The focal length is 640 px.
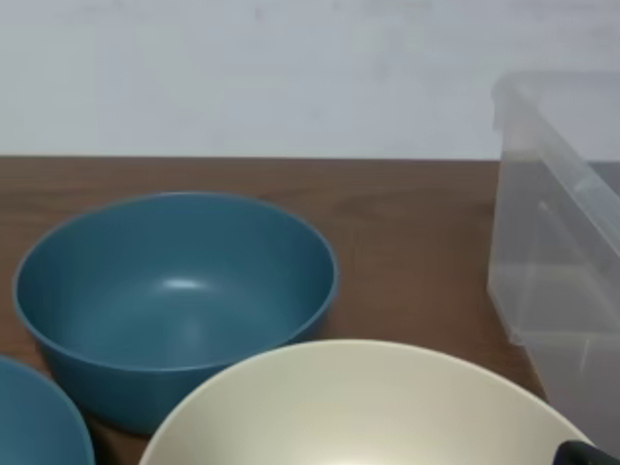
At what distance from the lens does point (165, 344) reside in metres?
0.37

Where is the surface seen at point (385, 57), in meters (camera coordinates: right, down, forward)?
(0.064, -0.153, 0.578)

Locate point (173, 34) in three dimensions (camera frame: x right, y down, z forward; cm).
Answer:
(-12.1, -17.4, 55.5)

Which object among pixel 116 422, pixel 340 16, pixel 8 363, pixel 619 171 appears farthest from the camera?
pixel 340 16

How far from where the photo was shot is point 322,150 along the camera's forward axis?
0.62 m

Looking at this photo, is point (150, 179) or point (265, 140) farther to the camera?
point (265, 140)

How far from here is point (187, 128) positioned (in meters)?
0.60

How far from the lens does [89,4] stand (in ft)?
1.77

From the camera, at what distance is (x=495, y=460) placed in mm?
261

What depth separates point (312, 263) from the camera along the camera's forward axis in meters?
0.36

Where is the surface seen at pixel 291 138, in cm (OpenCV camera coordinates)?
(-2.0, -8.9, 61.0)

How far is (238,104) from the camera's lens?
23.23 inches

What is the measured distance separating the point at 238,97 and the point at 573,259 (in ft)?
1.21

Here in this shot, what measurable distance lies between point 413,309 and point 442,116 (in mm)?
253

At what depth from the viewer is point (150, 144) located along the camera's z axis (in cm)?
60.3

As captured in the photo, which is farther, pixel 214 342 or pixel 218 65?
pixel 218 65

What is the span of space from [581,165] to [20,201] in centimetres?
43.3

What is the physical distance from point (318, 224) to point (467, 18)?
223mm

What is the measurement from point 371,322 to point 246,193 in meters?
0.20

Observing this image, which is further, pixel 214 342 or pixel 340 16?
pixel 340 16

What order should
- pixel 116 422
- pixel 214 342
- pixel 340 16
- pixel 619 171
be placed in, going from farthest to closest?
pixel 340 16 → pixel 619 171 → pixel 214 342 → pixel 116 422

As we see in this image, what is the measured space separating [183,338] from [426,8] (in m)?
0.36

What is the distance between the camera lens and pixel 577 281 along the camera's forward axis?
0.29 meters
